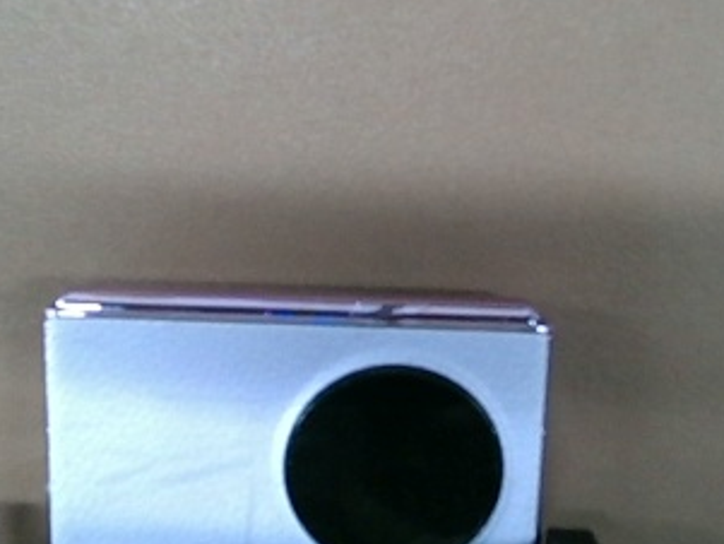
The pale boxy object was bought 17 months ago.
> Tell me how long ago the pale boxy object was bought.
17 months ago
> Depth of the surface at [75, 71] from the viewer in millimetres? No need to be exact. Tell me briefly.
144 mm or so.
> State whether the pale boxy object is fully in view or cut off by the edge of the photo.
cut off at the bottom
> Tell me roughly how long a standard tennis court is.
A standard tennis court is about 23.8 metres long.
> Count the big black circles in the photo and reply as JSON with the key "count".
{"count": 1}
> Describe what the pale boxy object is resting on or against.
a plain brown surface
> I'd like to know the distance between the surface at [443, 205] and the lilac-white phone at [289, 453]. [millimetres] No need to be exact. Tell me briefly.
Roughly 45 mm in a straight line.
